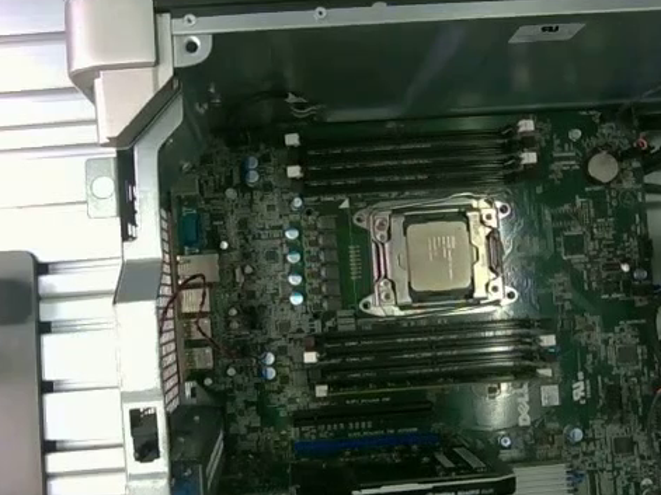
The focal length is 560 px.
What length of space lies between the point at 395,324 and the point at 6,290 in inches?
9.80

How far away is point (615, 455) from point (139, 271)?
12.90 inches

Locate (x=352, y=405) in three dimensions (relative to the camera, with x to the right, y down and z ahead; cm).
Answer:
(1.4, 10.1, 35.2)

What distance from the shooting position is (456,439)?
346 mm

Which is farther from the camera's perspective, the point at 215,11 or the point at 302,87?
the point at 302,87

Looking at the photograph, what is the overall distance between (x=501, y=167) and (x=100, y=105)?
0.845 feet

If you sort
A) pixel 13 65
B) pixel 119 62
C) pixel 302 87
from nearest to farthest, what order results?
pixel 119 62 < pixel 302 87 < pixel 13 65

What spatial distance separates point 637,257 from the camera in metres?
0.380

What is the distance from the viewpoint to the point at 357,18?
0.219 meters

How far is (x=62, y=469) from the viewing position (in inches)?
13.71

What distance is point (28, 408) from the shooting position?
34.4 centimetres

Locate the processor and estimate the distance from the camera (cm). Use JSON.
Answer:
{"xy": [437, 250], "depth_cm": 36.0}

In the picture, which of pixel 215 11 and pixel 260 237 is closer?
pixel 215 11

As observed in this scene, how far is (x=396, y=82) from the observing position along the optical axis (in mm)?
310

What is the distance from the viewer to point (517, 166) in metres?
0.368

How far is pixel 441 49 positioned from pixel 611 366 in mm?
240

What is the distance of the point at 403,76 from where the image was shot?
0.302 meters

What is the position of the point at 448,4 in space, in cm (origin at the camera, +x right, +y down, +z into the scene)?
(4.5, -9.4, 22.4)
